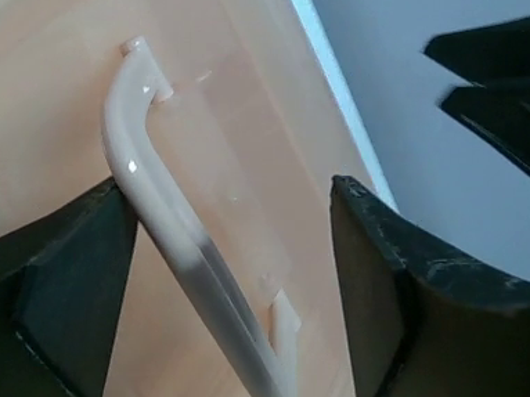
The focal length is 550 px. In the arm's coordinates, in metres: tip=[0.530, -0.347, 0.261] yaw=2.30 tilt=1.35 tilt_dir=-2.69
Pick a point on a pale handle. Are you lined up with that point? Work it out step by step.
Pale handle: pixel (266, 370)
Going straight down, the gripper lands at: (164, 199)
Offset right in the picture ~ 0.003 m
Offset up in the picture ~ -0.046 m
Picture right, in the arm's axes = (cos(yaw), sin(yaw)) = (cos(2.30), sin(2.30)) = (-0.666, 0.746)
Picture up, in the arm's axes = (-sin(yaw), cos(yaw)) = (-0.746, -0.666)
Move = offset right * picture right + offset up * picture up = 0.003 * (-0.666, 0.746) + (-0.046) * (-0.746, -0.666) = (0.032, 0.033) m
Target = tip + move = (0.530, -0.347) + (0.032, 0.033) = (0.562, -0.314) m
Length of the move = sqrt(0.032**2 + 0.033**2) = 0.046 m
Lined up (within 0.02 m)? 0.046 >= 0.02, so no
